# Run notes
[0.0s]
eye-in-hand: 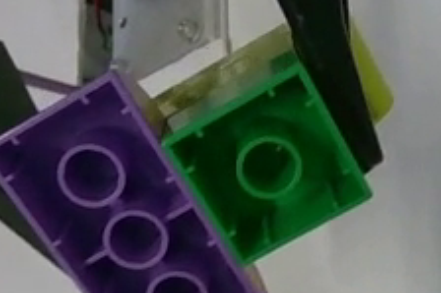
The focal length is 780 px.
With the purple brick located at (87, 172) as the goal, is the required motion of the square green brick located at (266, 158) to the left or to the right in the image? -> left
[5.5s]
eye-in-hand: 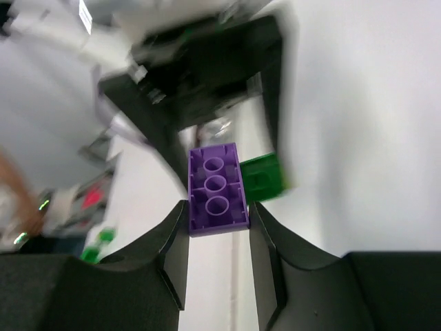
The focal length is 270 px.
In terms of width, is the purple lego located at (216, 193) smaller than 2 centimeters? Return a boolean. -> false
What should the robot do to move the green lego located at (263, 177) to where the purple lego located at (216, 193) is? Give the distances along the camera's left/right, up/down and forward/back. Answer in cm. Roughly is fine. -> 3 centimeters to the left, 1 centimeter down and 5 centimeters back
